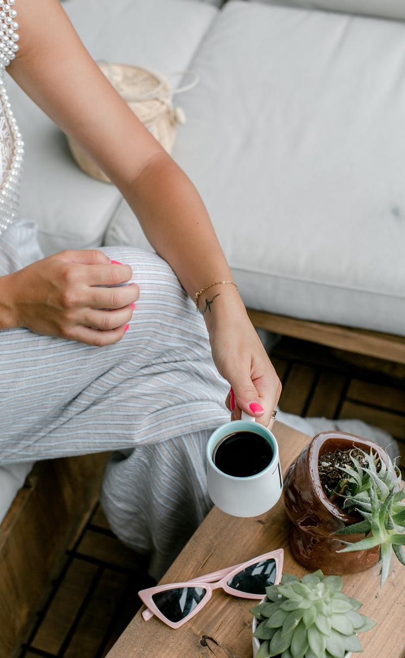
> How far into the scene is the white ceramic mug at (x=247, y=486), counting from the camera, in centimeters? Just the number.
72.3
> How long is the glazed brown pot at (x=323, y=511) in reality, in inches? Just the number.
5.2
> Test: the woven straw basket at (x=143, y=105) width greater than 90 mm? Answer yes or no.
yes
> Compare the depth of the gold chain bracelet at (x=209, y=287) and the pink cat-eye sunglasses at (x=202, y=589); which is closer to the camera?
pink cat-eye sunglasses
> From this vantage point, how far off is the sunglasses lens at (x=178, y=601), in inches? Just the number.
30.7
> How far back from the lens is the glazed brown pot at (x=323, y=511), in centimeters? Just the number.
73.1
